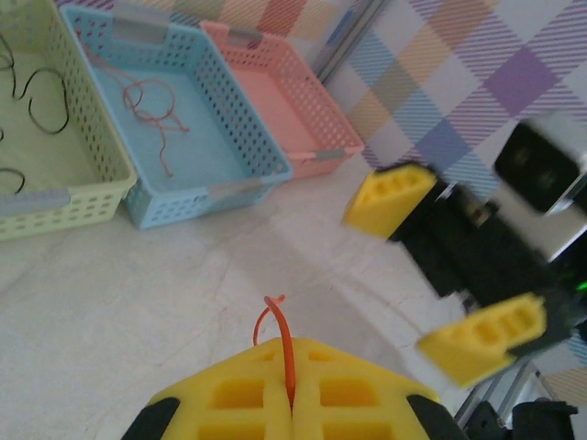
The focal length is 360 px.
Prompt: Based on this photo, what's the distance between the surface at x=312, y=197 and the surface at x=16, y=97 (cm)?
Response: It's about 42.8 cm.

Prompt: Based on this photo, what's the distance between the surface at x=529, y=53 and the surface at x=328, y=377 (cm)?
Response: It's about 75.7 cm.

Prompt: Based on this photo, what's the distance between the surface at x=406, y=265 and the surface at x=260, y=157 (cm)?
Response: It's about 33.9 cm.

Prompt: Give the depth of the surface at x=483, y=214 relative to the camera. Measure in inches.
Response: I'd say 9.1 in.

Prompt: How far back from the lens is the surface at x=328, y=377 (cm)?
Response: About 7.1 cm from the camera.

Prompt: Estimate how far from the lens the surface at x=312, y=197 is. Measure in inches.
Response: About 24.5 in.

